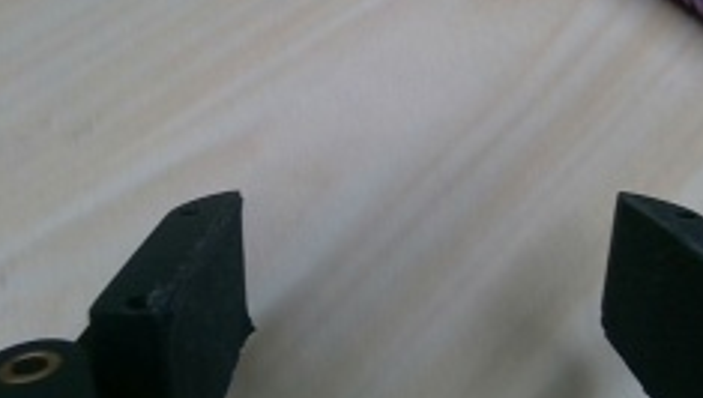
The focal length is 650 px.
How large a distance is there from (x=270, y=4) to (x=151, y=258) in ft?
0.294

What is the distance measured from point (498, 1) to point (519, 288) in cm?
7.1

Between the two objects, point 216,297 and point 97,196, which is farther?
point 97,196

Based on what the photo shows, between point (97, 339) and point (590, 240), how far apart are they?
9.0 centimetres

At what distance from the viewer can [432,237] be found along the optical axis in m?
0.122

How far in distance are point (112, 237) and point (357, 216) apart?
46 millimetres

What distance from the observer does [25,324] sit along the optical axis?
0.371ft

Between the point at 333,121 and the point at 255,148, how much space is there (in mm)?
17

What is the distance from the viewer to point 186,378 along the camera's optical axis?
7.2cm

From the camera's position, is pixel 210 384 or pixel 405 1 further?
pixel 405 1

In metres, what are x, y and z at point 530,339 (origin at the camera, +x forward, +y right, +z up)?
(0.113, 0.032, -0.025)

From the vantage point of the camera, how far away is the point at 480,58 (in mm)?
143

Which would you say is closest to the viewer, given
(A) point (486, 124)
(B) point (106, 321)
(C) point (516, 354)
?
(B) point (106, 321)

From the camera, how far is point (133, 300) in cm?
6.9

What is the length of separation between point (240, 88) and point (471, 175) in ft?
0.169

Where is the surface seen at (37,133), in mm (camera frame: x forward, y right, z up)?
(132, -63, 13)

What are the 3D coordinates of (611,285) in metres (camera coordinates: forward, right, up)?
(0.101, 0.041, -0.014)

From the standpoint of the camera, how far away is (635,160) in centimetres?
13.1

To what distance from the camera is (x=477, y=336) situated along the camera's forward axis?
113 mm

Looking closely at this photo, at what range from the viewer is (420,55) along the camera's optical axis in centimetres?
14.3

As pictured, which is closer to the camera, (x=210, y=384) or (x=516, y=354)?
(x=210, y=384)

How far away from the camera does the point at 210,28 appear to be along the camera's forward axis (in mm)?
146

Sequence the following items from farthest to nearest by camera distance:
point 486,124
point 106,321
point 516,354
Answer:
point 486,124
point 516,354
point 106,321
